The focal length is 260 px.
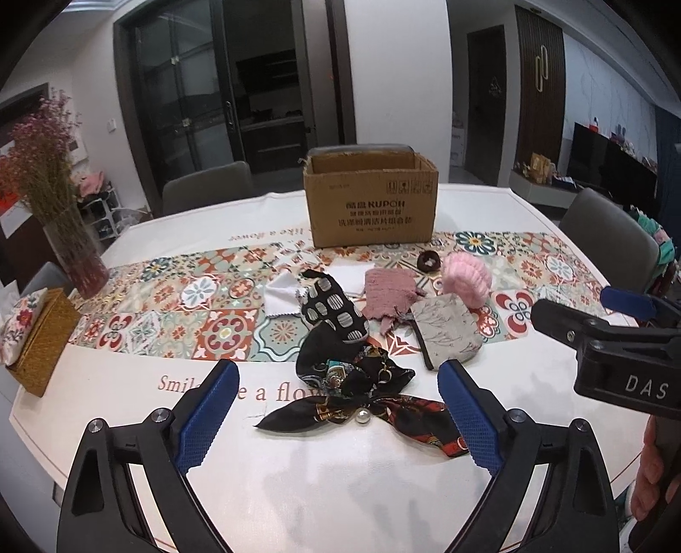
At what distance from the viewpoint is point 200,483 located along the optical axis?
7.76 inches

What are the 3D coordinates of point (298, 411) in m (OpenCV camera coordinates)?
(-0.038, 0.120, 0.235)

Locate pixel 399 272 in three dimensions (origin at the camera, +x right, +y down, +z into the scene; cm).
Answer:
(9.0, -2.5, 37.6)

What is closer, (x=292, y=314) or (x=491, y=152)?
(x=292, y=314)

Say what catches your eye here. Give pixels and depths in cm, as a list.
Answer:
- grey pouch (447, 328): 30.9 cm
- black-and-white pouch (333, 311): 31.0 cm
- open cardboard box (370, 204): 43.2 cm
- black patterned scarf (362, 396): 25.7 cm
- dark scrunchie (428, 260): 44.3 cm
- pink knitted cloth (390, 294): 35.4 cm

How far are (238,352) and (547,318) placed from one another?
1.127 feet

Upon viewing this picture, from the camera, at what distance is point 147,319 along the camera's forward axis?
15.42 inches

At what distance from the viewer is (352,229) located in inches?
18.46

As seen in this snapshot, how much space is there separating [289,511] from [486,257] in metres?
0.501

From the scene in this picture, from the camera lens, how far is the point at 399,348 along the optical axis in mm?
318

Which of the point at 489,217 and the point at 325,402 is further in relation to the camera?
the point at 489,217

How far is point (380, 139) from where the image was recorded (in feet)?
4.418

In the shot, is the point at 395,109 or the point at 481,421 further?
the point at 395,109

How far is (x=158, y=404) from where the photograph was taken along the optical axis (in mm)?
269

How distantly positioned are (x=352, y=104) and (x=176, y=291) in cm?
135.0

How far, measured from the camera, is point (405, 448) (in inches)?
8.87

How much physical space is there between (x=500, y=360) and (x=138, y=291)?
68.3 centimetres

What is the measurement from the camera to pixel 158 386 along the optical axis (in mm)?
291
